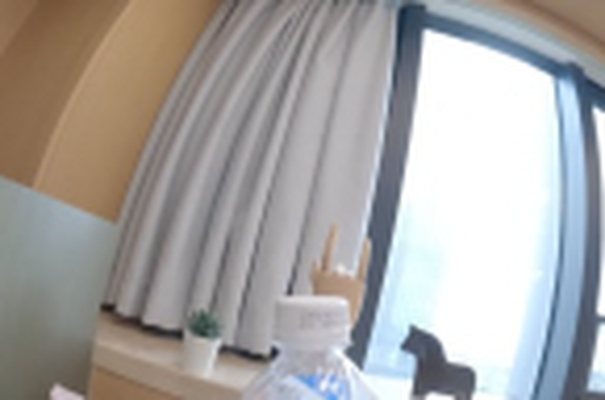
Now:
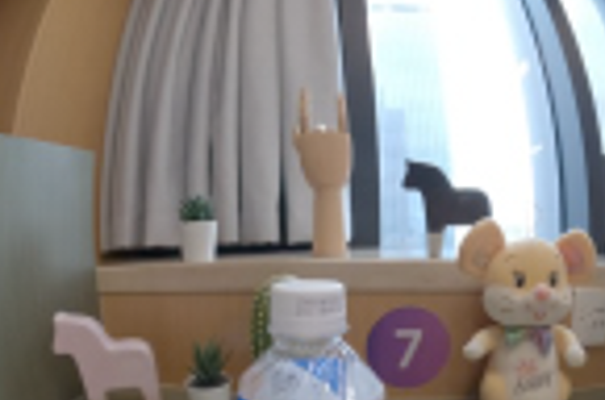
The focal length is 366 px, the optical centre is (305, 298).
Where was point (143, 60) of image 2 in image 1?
[187, 126]
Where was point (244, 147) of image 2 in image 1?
[260, 253]
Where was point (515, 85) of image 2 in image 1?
[530, 233]
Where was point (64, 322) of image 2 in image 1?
[60, 398]
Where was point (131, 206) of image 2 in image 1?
[138, 276]
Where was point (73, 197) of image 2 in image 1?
[88, 269]
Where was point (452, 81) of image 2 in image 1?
[471, 221]
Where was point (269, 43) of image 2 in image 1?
[311, 150]
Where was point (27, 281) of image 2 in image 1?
[29, 344]
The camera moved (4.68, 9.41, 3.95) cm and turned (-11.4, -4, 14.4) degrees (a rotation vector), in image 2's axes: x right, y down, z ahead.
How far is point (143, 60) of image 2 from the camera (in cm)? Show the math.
Match in image 1: (187, 126)
Lens distortion: too large to triangulate
Depth ≈ 71.5 cm
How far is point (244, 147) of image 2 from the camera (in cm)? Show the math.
Match in image 1: (260, 253)
Lens distortion: too large to triangulate
Depth ≈ 75.8 cm
